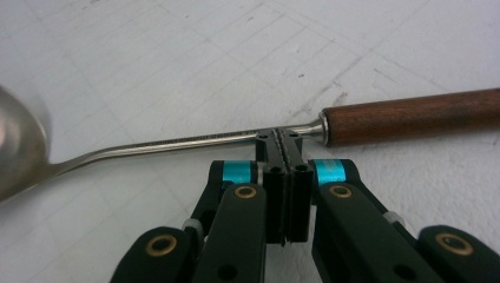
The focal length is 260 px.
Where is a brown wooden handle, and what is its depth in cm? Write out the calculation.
Position in the image: (427, 116)
Edge pixels: (411, 98), (415, 137)
Apparent span = √((415 - 411)² + (137 - 98)²) = 39 px
Physical span ≈ 1.7 cm
Distance = focal length · physical span / apparent span = 260 · 1.7 / 39 = 11.3 cm
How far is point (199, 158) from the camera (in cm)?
10.4
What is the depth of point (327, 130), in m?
0.108
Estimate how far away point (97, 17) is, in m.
0.180
